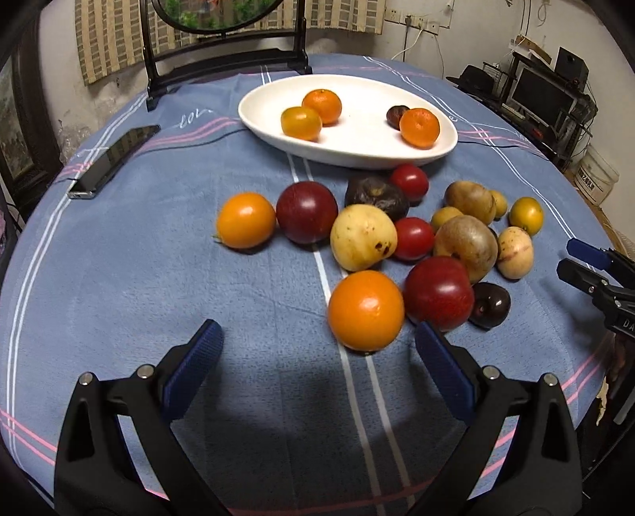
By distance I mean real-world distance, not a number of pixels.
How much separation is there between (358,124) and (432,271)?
0.223 meters

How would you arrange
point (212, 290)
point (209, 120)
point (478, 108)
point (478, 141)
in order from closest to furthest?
point (212, 290)
point (209, 120)
point (478, 141)
point (478, 108)

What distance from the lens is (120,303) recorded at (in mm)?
122

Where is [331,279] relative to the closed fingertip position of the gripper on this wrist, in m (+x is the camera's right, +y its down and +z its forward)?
(0.009, -0.019, 0.013)

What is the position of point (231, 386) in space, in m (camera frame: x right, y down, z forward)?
(-0.042, 0.066, 0.102)

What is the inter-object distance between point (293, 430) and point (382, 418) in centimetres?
4.3

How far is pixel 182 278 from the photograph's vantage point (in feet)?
0.450

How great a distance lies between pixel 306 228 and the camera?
0.458 ft

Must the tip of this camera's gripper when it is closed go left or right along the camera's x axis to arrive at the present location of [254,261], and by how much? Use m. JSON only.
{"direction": "left", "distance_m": 0.038}

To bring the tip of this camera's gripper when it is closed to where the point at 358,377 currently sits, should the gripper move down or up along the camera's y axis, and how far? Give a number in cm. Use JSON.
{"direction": "down", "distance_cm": 2.8}

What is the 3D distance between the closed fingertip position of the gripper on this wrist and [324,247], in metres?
0.047

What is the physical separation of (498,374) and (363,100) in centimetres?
36.4

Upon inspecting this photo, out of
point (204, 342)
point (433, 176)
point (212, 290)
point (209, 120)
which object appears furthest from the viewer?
point (209, 120)

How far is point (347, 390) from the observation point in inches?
4.10

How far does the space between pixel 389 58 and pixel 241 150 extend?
123.6 centimetres

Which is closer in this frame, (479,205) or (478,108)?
(479,205)

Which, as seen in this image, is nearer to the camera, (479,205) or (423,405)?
(423,405)

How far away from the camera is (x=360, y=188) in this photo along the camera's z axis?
0.540ft

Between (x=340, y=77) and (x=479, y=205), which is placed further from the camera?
(x=340, y=77)

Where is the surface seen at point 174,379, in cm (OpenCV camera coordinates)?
(-4.8, 4.3, 6.4)

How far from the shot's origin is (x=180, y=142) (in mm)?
239

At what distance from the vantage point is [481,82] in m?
0.827

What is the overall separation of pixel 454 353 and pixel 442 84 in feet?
2.139

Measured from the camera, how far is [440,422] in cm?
9.0

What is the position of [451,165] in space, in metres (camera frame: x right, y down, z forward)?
(0.148, -0.096, 0.230)

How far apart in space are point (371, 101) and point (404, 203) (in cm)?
23.9

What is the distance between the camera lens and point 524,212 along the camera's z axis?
0.158m
